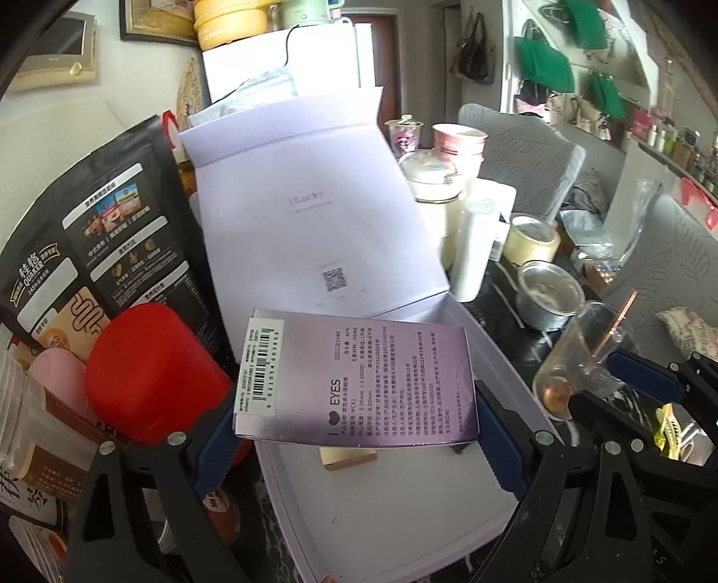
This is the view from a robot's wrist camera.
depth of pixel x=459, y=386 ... 0.099 meters
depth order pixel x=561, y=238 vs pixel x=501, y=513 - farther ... pixel x=561, y=238
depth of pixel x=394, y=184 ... 0.278 meters
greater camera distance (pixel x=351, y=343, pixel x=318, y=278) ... pixel x=318, y=278
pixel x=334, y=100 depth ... 0.239 meters
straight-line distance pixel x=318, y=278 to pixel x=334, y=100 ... 0.198 meters
